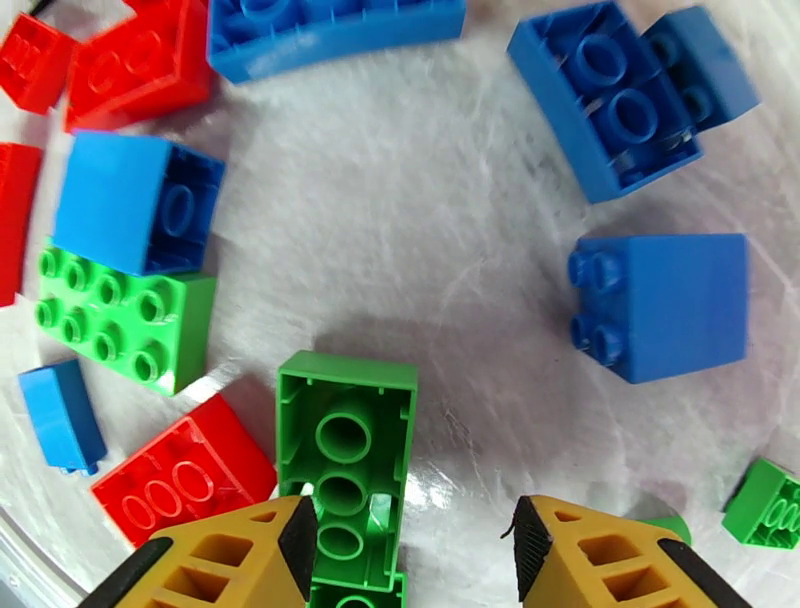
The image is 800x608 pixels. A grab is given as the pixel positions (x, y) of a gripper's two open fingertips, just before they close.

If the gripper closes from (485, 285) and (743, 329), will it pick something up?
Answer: Yes

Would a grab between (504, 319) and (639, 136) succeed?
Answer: No

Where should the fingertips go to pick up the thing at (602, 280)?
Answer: [[638, 389], [639, 191]]

